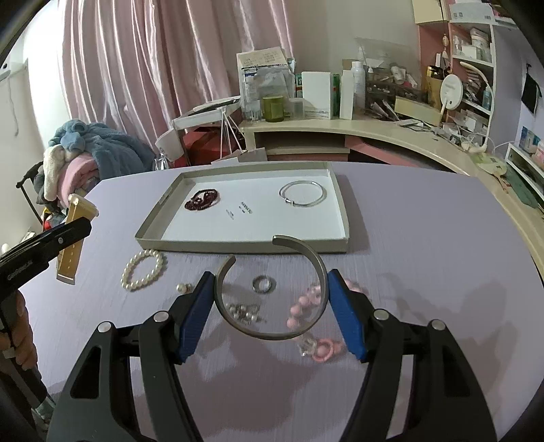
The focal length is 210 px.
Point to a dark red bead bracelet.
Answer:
(202, 200)

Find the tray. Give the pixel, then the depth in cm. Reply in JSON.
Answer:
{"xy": [238, 247], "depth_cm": 24.7}

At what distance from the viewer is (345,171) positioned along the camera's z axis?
0.387 metres

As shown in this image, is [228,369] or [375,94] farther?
[375,94]

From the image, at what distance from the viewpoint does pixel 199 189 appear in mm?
391

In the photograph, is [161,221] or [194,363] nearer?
[194,363]

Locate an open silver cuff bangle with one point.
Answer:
(272, 299)

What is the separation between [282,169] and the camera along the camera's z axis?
0.380 meters

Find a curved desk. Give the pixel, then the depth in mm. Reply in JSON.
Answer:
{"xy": [391, 136], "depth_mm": 572}

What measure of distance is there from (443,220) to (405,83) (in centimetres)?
87.5

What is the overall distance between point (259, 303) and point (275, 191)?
0.651 feet

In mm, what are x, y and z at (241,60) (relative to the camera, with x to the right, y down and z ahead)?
(-125, -662, 674)

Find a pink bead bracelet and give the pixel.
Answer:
(306, 306)

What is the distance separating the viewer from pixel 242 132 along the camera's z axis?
69.4 cm

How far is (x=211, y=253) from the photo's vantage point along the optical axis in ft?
0.879

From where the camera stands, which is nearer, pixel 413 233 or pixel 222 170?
pixel 413 233

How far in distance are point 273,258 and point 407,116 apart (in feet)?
2.905

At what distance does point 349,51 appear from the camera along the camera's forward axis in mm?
737

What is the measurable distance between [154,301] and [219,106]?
0.703 meters

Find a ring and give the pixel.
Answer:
(264, 283)

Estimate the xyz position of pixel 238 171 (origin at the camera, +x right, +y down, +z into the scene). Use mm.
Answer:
(-63, -94, 391)

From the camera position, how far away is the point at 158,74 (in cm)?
76.3

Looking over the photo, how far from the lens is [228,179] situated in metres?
0.400
